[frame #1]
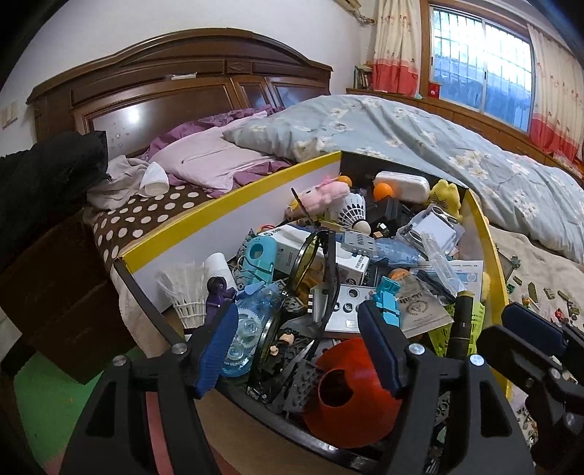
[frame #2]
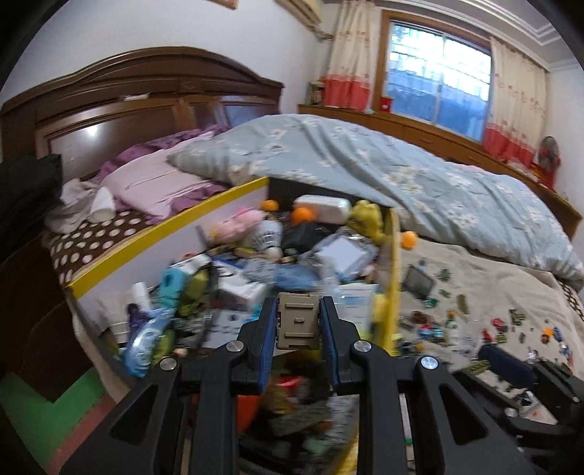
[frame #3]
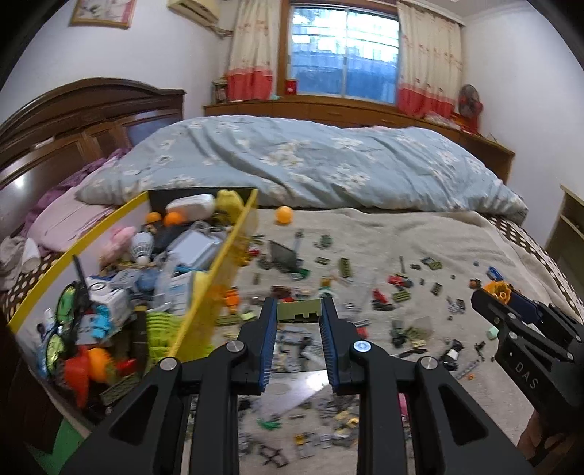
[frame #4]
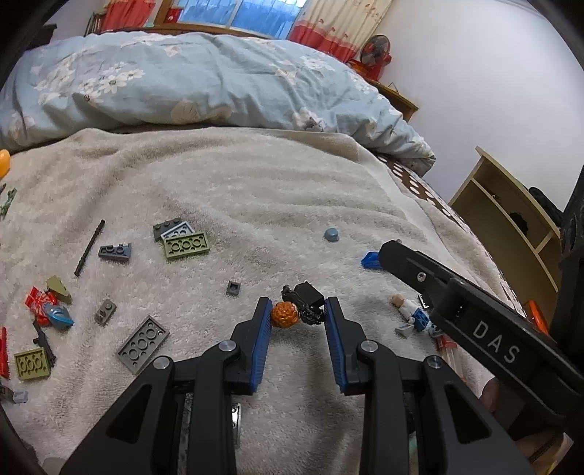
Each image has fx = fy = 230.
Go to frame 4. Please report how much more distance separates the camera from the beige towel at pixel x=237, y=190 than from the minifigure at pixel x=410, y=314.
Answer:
4.5 cm
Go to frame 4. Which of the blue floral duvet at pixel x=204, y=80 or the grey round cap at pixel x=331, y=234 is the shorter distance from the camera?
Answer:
The grey round cap
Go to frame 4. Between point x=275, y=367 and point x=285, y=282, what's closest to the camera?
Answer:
Point x=275, y=367
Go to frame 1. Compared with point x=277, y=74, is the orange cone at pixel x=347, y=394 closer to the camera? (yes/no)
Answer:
Yes
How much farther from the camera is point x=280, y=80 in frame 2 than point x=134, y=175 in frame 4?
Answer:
151.0 cm
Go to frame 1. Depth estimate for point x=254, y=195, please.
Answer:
30.2 cm
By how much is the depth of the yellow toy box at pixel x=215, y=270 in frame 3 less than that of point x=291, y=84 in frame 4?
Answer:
9.0 cm
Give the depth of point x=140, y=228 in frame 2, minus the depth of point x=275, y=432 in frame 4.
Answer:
35.9 cm
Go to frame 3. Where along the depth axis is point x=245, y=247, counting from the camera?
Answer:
40.8 cm
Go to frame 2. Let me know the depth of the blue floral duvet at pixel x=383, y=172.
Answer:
65.9 cm
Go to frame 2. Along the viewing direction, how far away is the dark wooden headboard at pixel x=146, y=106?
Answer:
68.6 cm
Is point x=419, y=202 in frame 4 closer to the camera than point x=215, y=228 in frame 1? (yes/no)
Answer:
No
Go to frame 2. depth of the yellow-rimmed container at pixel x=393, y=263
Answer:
28.3 cm
